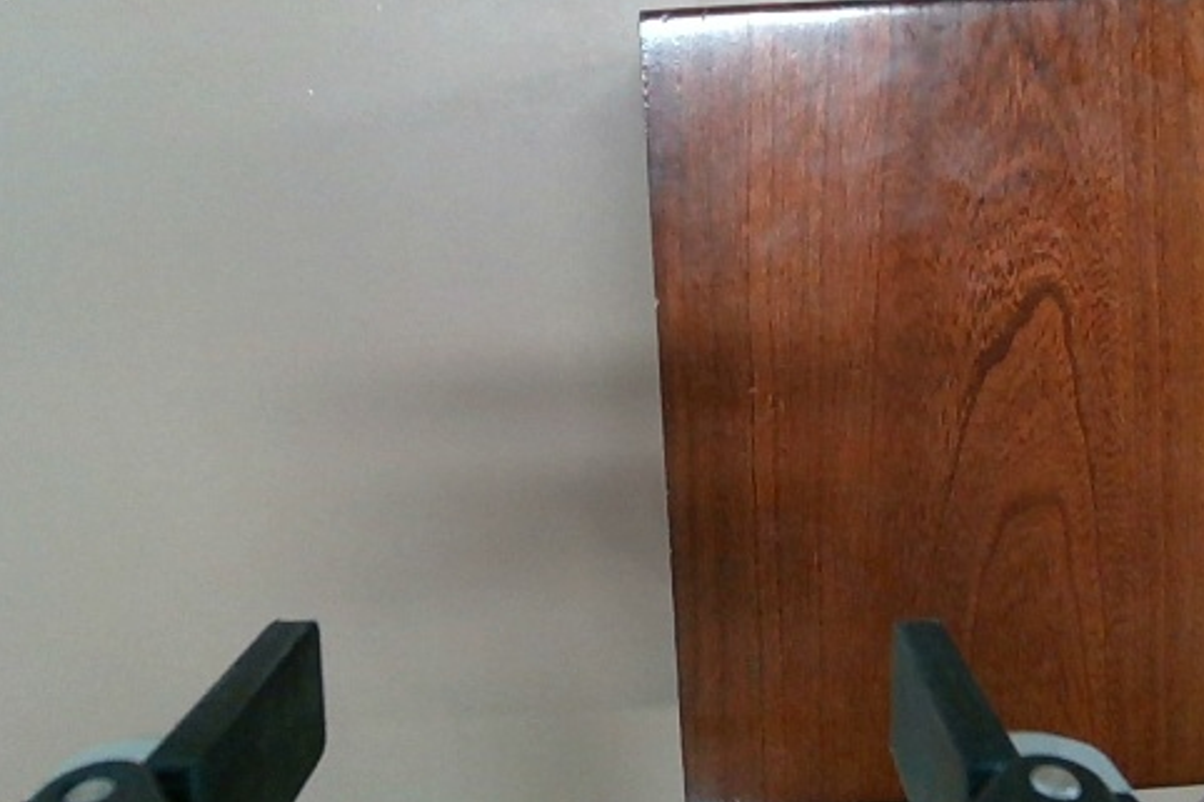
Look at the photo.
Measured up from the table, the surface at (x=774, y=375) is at 211 mm.
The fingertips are 434 mm off the table.
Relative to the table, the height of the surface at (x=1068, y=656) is 210 mm.
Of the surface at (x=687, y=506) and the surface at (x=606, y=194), the surface at (x=606, y=194) is lower.
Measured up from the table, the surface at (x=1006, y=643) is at 210 mm.
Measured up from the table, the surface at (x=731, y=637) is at 211 mm.
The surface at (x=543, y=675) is 0 mm above the table.
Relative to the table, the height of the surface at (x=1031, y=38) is 210 mm.
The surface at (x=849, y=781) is 212 mm above the table.
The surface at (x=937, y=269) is 211 mm above the table.
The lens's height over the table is 588 mm.
